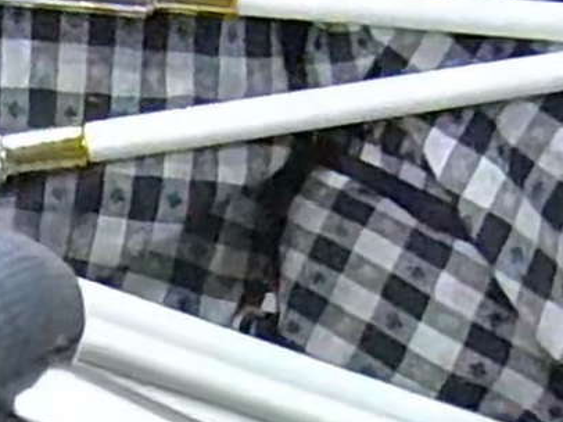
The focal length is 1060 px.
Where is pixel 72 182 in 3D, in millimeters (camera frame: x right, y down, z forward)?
(-52, -7, 261)

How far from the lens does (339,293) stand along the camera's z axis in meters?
0.285

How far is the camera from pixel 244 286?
0.293 meters

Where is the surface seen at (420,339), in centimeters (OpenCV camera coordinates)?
(3.5, 3.3, 28.0)

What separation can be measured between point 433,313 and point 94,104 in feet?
0.337

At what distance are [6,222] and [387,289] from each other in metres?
0.100

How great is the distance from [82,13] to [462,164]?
10.4cm

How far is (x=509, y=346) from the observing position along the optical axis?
11.10 inches

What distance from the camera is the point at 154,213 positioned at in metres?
0.264

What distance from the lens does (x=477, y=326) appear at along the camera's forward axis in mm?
283

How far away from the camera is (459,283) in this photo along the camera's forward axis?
0.282 metres

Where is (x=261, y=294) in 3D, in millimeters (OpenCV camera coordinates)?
(-6, 23, 296)

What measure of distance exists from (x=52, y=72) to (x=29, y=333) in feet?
0.359

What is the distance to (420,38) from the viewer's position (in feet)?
0.913

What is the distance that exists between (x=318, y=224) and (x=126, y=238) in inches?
2.26

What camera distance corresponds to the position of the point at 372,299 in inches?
11.11

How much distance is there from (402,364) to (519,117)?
2.81 inches

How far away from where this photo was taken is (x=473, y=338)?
282 mm
